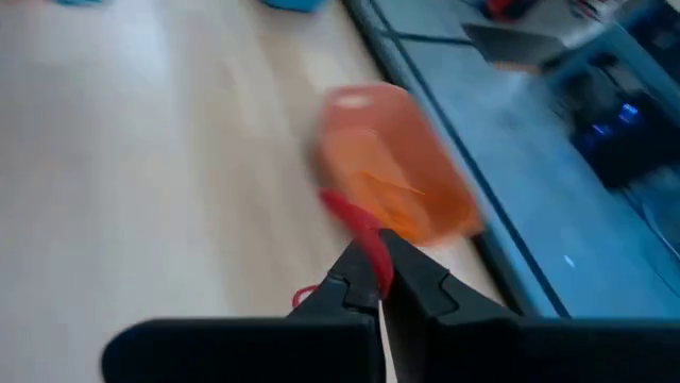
### What's the depth to the orange plastic tub? Report lengths in m. Answer in JSON.
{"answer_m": 0.35}

### Let me know the length of the orange plastic tub. Report lengths in m. Answer in JSON.
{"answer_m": 0.16}

